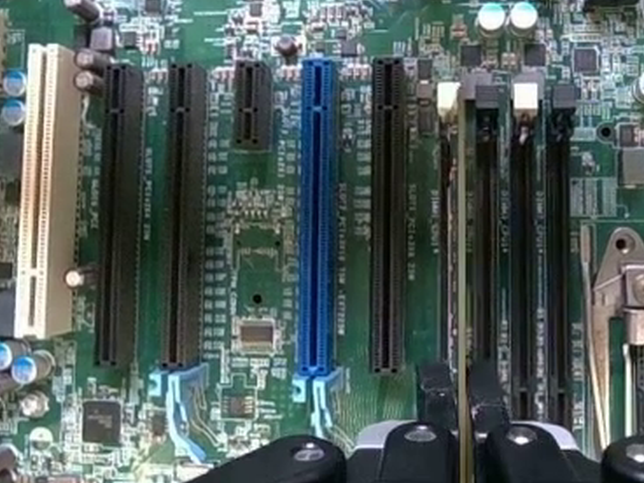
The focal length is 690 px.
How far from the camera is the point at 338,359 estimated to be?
0.673ft

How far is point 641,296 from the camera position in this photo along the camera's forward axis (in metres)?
0.18

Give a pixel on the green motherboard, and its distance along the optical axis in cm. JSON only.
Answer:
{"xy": [263, 268], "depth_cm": 21.0}

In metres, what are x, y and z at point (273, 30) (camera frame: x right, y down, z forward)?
(-0.015, -0.065, 0.210)

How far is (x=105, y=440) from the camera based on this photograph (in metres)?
0.22

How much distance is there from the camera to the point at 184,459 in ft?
0.70

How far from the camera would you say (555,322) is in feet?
0.62

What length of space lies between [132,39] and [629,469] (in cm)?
18.5

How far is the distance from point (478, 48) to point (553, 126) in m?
0.04

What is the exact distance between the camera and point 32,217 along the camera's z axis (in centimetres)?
20.8

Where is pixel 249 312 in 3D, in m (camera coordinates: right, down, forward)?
(-0.021, 0.021, 0.211)

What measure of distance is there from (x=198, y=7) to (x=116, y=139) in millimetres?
48

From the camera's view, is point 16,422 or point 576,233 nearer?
point 576,233

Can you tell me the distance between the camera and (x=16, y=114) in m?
0.22

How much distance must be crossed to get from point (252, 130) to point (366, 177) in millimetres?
36

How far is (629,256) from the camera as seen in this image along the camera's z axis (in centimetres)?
18.7

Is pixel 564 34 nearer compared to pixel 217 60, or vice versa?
pixel 564 34

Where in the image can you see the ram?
(461, 287)
